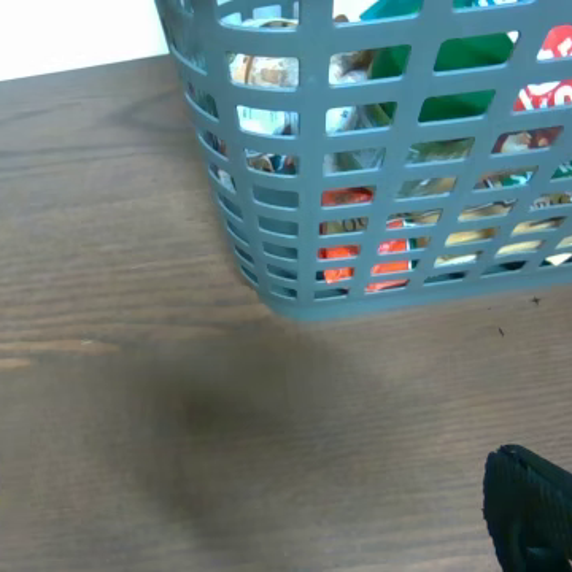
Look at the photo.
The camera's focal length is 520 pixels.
Query: In the wrist cam, what up/down offset separates the end effector's pointing axis from the basket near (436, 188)? Report lengths in centimeters. Count down as positive.
Result: -1.0
Query: How far is the basket laterally from where the fingertips are? Report lengths in centimeters. Positive means right.
Result: +9.1
